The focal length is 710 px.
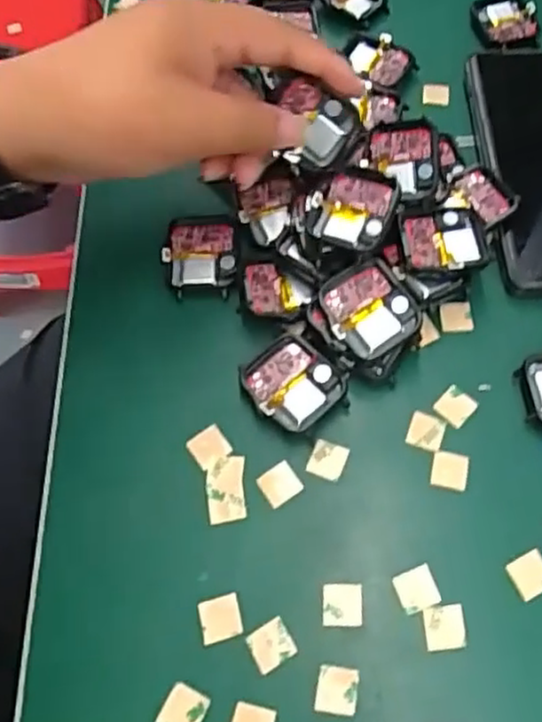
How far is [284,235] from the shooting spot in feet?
1.164

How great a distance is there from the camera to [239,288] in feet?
1.172

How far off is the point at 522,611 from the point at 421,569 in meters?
0.044

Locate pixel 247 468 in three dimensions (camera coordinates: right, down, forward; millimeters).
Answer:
(-10, 47, 327)

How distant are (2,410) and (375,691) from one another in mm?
294

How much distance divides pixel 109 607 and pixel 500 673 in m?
0.158

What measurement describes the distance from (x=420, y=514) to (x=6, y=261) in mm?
895

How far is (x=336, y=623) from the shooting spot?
29.8cm

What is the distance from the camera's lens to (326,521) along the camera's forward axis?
31.5 cm

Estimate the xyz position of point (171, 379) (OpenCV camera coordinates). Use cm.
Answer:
(-4.6, 0.8, 34.5)

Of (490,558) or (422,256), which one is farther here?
(422,256)

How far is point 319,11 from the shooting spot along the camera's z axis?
0.445m

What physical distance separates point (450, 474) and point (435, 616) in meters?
0.058

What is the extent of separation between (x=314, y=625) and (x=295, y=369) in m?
0.109

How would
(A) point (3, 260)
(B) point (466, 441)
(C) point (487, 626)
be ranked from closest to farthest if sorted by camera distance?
(C) point (487, 626) → (B) point (466, 441) → (A) point (3, 260)

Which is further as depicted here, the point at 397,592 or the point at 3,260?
the point at 3,260

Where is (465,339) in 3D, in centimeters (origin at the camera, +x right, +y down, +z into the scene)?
(9.6, -1.1, 34.5)

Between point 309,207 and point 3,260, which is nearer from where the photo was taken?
point 309,207

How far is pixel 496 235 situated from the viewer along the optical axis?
1.202 feet

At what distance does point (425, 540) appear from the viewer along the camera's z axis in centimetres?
30.6

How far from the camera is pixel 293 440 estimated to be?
0.331 metres

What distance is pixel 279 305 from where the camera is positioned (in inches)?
13.74

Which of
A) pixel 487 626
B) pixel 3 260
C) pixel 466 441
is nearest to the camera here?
pixel 487 626
